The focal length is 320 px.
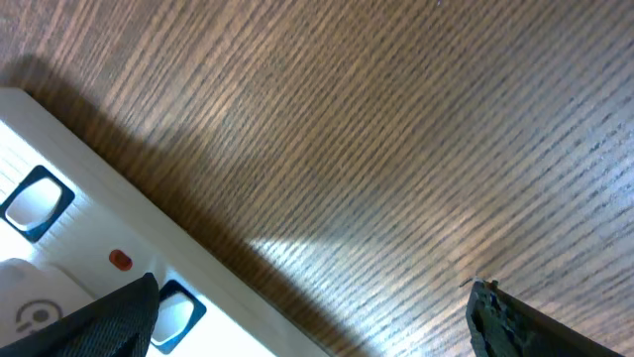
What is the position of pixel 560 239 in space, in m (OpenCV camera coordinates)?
(0.072, 0.018, 0.093)

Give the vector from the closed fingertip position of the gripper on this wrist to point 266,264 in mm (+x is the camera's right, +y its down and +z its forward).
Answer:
(-16, -4, 18)

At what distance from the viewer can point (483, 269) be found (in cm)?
9.9

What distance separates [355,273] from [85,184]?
3.55 inches

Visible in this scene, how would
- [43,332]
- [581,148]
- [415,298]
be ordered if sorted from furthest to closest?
1. [415,298]
2. [581,148]
3. [43,332]

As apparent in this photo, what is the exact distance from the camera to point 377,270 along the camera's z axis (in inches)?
4.17

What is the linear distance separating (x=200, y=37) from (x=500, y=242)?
110 millimetres

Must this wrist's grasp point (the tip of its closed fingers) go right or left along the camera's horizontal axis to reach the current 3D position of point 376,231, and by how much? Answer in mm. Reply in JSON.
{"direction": "right", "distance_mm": 20}

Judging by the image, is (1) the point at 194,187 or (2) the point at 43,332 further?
(1) the point at 194,187

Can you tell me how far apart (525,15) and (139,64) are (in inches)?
4.43

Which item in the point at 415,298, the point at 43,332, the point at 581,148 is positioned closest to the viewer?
the point at 43,332

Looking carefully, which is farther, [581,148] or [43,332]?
[581,148]

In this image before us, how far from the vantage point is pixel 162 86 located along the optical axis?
0.10 m

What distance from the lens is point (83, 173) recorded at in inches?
3.99

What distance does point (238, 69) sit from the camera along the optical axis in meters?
0.10

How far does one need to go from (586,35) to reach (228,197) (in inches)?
4.32

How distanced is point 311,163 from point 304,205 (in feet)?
0.05

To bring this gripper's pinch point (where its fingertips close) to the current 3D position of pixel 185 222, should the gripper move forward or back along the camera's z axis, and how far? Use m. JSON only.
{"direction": "forward", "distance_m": 0.020}

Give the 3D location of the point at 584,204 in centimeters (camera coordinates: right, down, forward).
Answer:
(7.6, 0.8, 8.9)

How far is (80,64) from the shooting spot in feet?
0.35

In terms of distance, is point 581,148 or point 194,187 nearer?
point 581,148

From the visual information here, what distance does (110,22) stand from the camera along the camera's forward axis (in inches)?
3.97

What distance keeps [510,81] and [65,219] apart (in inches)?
5.30

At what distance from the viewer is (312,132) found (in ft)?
0.32

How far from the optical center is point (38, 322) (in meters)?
0.08

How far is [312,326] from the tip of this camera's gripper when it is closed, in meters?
0.03

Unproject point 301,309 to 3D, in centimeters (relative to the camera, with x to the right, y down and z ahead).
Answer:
(-0.4, 4.8, 11.6)
